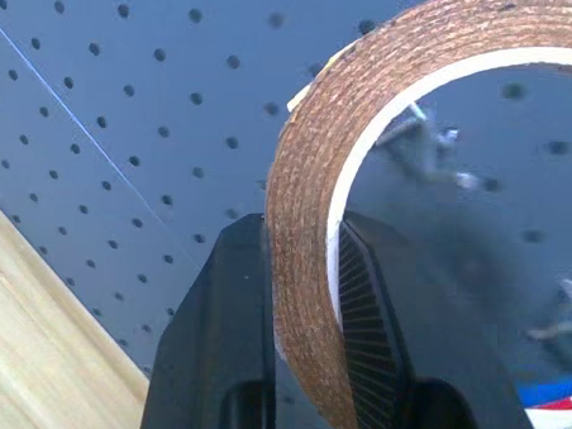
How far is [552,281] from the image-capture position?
0.173m

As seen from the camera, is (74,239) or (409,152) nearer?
(409,152)

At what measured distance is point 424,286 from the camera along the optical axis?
0.240ft

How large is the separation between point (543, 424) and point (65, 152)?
0.217 m

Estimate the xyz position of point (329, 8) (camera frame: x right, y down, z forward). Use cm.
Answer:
(1.5, -7.0, 16.7)

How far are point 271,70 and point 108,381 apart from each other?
0.662 ft

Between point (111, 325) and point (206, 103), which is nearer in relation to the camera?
point (206, 103)

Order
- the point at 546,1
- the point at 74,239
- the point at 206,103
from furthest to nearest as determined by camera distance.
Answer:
the point at 74,239 > the point at 206,103 > the point at 546,1

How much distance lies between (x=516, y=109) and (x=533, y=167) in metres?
0.019

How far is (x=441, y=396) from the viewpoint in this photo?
0.062 meters

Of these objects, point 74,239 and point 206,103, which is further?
point 74,239

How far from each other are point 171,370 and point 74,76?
18.6 cm

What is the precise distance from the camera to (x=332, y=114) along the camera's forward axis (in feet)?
0.296

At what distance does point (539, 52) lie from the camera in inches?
3.40

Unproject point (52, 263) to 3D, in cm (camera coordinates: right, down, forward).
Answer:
(-13.0, 2.8, 27.1)

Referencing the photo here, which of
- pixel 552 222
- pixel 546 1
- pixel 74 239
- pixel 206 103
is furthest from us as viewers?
pixel 74 239

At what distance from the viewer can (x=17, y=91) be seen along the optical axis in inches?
8.90

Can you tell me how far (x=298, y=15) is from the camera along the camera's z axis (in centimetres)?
17.1

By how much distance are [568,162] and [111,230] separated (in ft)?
0.643

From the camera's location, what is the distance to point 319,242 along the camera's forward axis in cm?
9.3

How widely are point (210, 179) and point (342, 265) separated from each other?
13.0cm

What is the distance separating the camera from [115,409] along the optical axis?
277 millimetres

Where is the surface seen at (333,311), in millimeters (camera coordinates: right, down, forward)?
(9, 18, 94)
